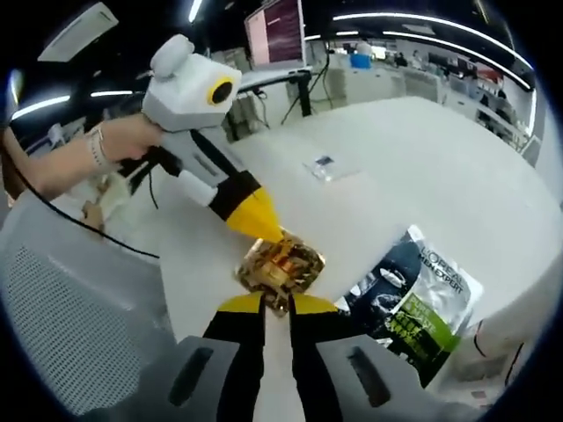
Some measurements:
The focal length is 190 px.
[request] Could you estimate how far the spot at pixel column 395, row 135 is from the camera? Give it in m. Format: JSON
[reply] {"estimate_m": 0.316}
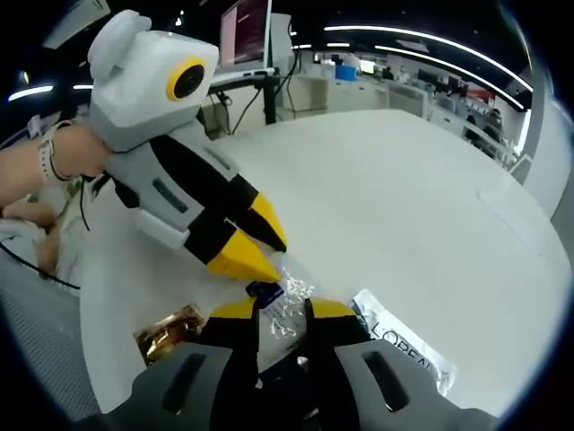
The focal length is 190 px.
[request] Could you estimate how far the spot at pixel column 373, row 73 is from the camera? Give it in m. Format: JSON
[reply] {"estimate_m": 3.373}
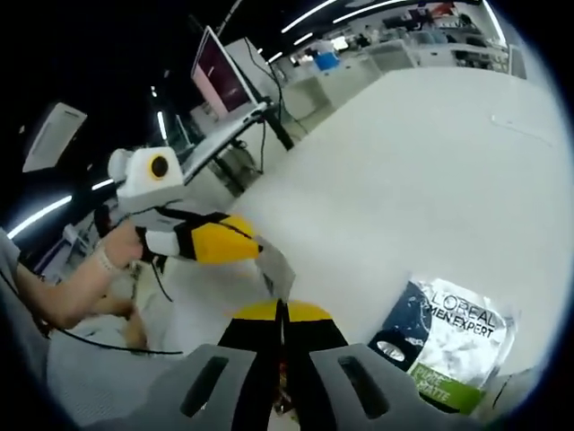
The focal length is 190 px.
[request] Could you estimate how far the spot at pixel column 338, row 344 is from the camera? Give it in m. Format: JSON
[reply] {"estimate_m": 0.061}
